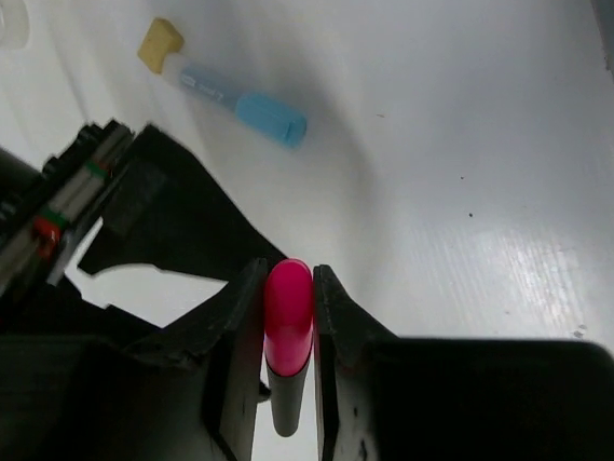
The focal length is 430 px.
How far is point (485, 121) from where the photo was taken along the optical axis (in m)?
0.22

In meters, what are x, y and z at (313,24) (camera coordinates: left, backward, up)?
(-0.004, -0.251, 0.123)

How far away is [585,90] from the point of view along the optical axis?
0.20 metres

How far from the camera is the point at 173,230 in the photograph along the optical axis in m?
0.17

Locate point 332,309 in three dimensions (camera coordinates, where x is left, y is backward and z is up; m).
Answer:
(-0.006, -0.099, -0.018)

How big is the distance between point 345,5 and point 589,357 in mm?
247

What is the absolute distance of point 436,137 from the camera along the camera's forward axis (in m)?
0.24

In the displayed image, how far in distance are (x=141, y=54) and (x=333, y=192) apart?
6.92 inches

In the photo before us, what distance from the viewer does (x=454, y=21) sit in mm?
216

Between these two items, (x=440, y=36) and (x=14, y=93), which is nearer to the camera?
(x=440, y=36)

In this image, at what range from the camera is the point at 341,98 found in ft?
0.84

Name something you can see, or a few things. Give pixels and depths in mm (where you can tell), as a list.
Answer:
- light-blue marker [244,108]: 270 mm
- pink-capped highlighter [288,324]
- tape ring [2,13]

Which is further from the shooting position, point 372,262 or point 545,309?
point 372,262

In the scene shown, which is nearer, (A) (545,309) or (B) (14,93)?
(A) (545,309)

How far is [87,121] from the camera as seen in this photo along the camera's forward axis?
37.0 centimetres

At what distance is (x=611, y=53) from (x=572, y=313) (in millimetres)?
131

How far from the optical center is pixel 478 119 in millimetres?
223

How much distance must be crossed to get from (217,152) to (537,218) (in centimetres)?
21.4
